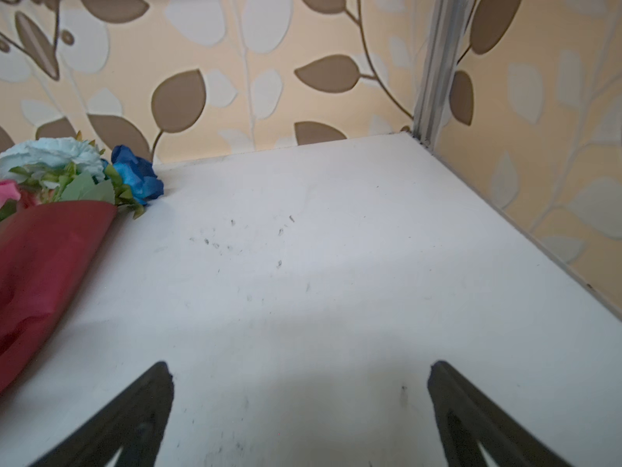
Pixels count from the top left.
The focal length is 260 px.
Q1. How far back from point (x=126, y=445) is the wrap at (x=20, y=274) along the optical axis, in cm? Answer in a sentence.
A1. The wrap at (x=20, y=274) sits deeper in the scene than point (x=126, y=445), by 13.1 cm.

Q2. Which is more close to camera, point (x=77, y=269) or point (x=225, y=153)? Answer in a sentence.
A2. Between point (x=77, y=269) and point (x=225, y=153), the one closer to the camera is point (x=77, y=269).

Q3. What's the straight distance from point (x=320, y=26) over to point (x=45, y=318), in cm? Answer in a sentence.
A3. Taking depth into account, point (x=320, y=26) and point (x=45, y=318) are 47.1 cm apart.

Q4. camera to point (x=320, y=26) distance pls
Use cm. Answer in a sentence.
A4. The camera is separated from point (x=320, y=26) by 39.8 cm.

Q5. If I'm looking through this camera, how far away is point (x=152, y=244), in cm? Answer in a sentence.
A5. The scene depth at point (x=152, y=244) is 28.6 cm.

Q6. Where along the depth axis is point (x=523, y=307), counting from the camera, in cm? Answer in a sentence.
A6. Point (x=523, y=307) lies at roughly 20.6 cm from the camera.

